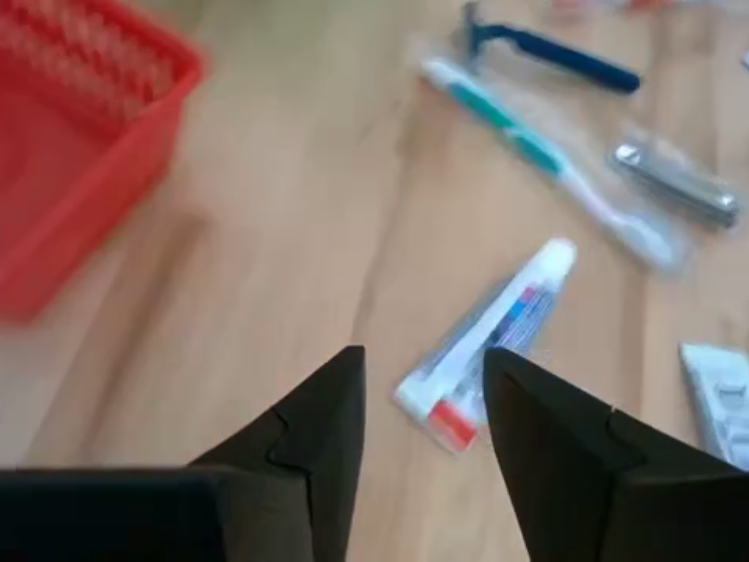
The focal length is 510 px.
If the camera turned toward the toothbrush at 643,231 and badly overshot, from which edge of the view would the toothbrush at 643,231 leave, right or left?
Left

If the red tray at 36,86 were dragged vertically to the bottom of the photo, would the bottom-left quarter contain it?
Yes

Seen from the camera, to align the gripper with the toothbrush at 643,231, should I move the toothbrush at 643,231 left or right?
Left

For the slowest grab of the red tray at 36,86, should the gripper parked at the left or right edge of the picture be used?
Right

